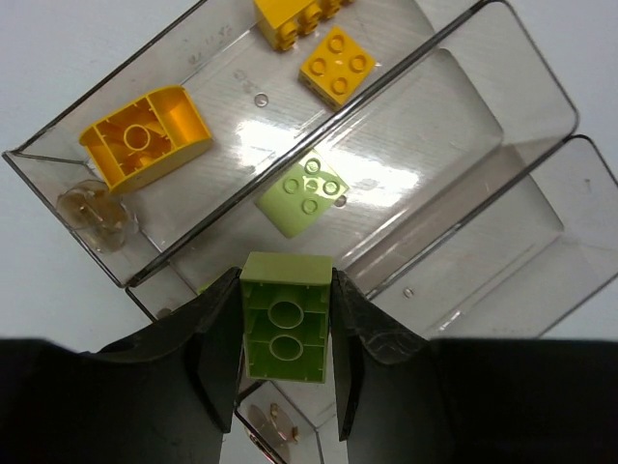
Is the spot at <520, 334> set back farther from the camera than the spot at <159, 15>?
Yes.
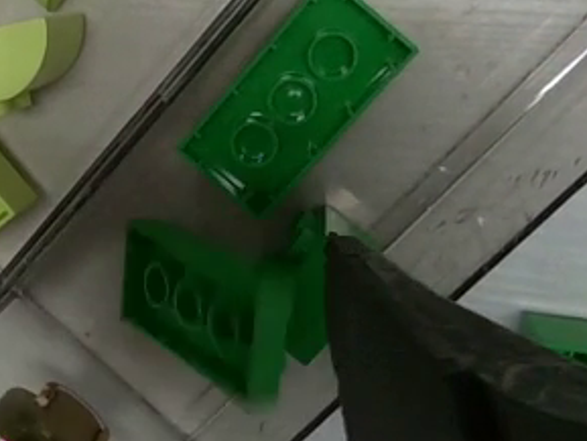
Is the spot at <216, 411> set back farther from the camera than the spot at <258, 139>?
Yes.
